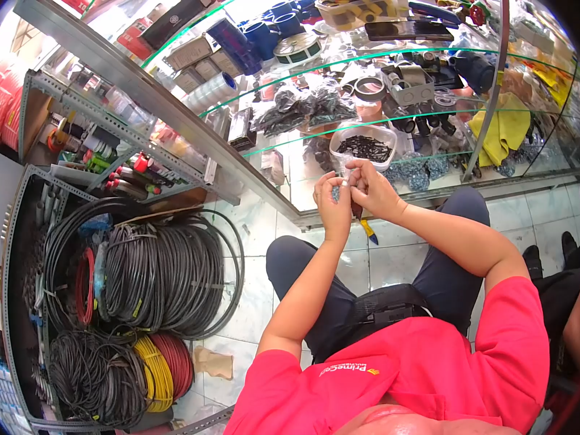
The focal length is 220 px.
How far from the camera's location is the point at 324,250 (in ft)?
1.302

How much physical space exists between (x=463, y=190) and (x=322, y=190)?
0.963 ft

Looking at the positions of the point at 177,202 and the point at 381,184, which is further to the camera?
the point at 177,202

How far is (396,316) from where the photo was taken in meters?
0.343

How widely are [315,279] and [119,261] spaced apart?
2.687 ft

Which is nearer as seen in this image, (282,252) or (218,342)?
(282,252)

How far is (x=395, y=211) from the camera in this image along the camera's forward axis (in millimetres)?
357

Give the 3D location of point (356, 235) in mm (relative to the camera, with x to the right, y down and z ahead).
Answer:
(266, 73, 870)

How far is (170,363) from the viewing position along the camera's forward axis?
0.847m

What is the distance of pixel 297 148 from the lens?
0.938 metres

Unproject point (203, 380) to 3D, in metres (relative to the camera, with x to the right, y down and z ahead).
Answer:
(-0.458, 0.879, 0.900)

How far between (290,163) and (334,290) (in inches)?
24.70

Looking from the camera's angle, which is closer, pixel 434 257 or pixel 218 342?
pixel 434 257

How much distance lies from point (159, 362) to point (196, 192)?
997mm

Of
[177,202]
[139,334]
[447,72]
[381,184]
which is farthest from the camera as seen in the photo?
[177,202]

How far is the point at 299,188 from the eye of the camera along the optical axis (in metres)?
0.900

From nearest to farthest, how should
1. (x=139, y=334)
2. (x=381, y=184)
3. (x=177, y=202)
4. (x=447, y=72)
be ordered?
(x=381, y=184)
(x=447, y=72)
(x=139, y=334)
(x=177, y=202)

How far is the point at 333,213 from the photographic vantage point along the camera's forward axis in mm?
401

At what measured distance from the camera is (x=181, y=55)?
0.311 m

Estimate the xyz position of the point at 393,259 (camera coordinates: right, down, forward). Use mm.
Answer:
(405, 159, 792)

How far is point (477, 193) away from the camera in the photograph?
0.322m

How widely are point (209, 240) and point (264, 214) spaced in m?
0.357

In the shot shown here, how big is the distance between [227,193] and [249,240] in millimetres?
310
